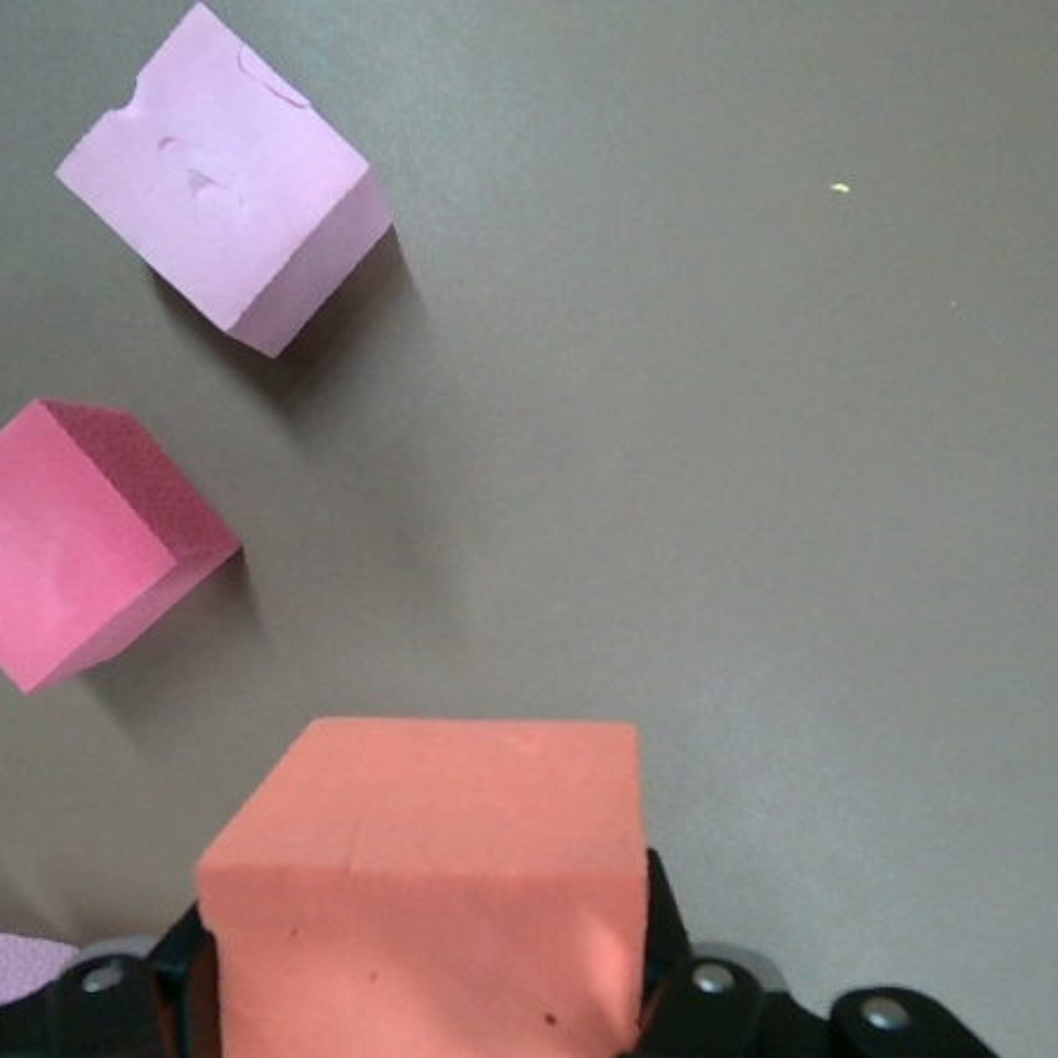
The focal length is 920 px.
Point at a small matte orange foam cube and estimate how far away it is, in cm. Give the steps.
Pixel: (427, 889)
Endpoints: (208, 924), (644, 924)
Size in the image = 644 - 208 = 436 px
True size ≈ 5.9 cm
Distance = focal length × true size / size in the image = 920 × 5.9 / 436 = 12.4 cm
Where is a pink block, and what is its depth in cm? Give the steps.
Pixel: (217, 175)
Endpoints: (156, 267), (308, 102)
Size in the image = √((308 - 156)² + (267 - 102)²) = 224 px
True size ≈ 5.9 cm
Distance = focal length × true size / size in the image = 920 × 5.9 / 224 = 24.2 cm
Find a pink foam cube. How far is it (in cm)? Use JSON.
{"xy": [12, 967], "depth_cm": 30.8}
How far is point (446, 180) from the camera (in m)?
0.298
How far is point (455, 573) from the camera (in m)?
0.312
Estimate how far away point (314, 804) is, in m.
0.136
